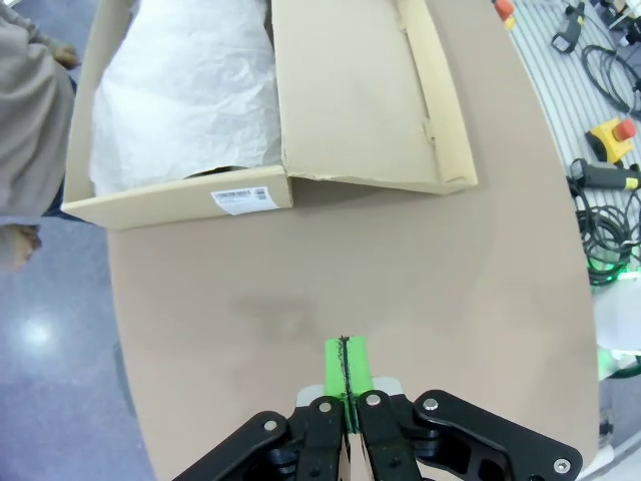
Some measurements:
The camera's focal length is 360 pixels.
In the real scene, the small white label at (242, 198) and the spot at (66, 282) are separated by 130 centimetres, point to point.
The small white label at (242, 198) sits 33 centimetres from the camera.
The front-to-back separation from the spot at (469, 369) back to the spot at (631, 190) is 15 centimetres.
